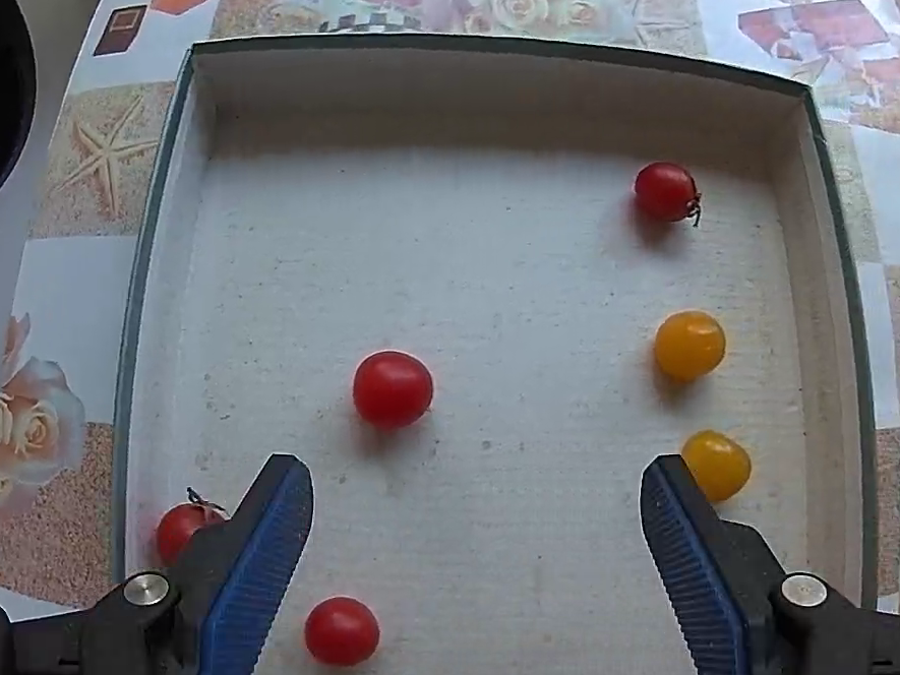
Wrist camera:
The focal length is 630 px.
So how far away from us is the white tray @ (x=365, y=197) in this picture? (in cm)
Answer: I'd say 19.6 cm.
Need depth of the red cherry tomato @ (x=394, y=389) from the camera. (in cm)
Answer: 16.2 cm, roughly.
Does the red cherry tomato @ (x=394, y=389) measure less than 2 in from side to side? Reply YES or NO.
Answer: YES
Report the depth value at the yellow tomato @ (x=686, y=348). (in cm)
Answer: The camera is 17.5 cm from the yellow tomato @ (x=686, y=348).
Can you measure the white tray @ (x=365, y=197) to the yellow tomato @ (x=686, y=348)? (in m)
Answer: I get 0.109 m.
